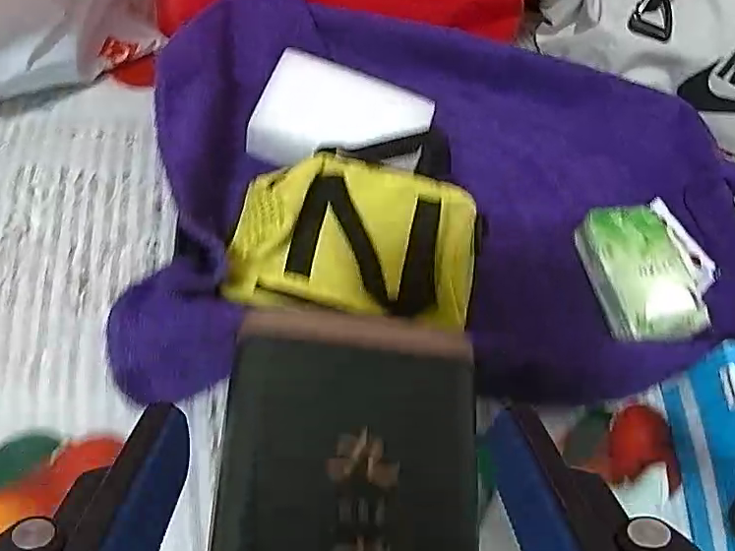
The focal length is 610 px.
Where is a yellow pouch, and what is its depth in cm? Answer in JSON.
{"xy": [336, 226], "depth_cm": 25.8}
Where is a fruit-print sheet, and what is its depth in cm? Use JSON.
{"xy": [8, 204], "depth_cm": 25.5}
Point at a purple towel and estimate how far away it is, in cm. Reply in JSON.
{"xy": [549, 142], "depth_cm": 36.1}
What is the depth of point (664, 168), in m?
0.38
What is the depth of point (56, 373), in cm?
22.0
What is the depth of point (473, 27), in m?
0.35
